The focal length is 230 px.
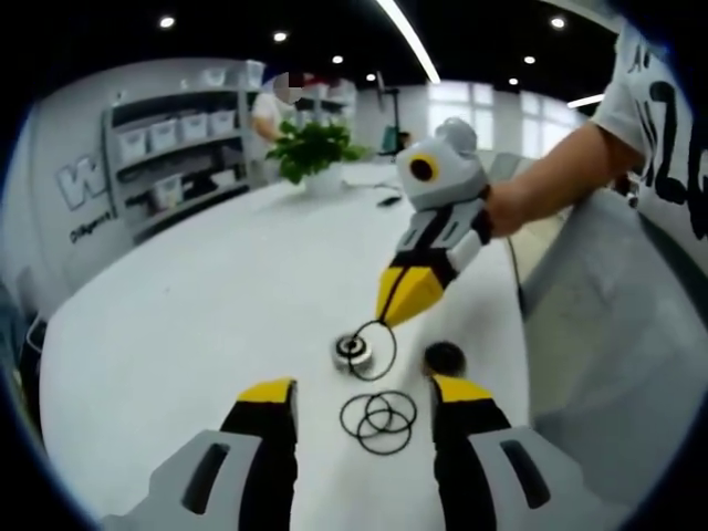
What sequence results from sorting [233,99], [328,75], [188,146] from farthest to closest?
[328,75], [233,99], [188,146]

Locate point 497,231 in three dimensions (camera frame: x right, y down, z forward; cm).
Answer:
(15.4, -4.5, 23.0)

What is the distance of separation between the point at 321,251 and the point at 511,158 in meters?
0.881

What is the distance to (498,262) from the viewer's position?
0.373 meters

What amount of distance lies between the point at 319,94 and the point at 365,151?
310.4cm

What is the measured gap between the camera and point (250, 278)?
1.219 ft

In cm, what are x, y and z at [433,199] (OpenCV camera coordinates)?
(7.1, -7.0, 21.5)

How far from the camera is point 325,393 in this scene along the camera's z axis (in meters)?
0.193

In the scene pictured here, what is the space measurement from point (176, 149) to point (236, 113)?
32.35 inches

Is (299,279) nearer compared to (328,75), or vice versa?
(299,279)

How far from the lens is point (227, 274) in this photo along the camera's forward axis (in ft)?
1.271

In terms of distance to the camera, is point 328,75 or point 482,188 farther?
point 328,75

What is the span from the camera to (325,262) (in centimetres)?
40.4

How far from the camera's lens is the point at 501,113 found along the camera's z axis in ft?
10.762

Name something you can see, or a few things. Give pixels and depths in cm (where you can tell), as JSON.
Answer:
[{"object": "held ring", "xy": [376, 350]}, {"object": "wheel", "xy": [352, 352], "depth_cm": 21.3}]

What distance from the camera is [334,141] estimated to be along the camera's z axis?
0.703 metres

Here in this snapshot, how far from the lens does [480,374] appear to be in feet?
0.639

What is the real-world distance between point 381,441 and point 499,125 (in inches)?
206.81
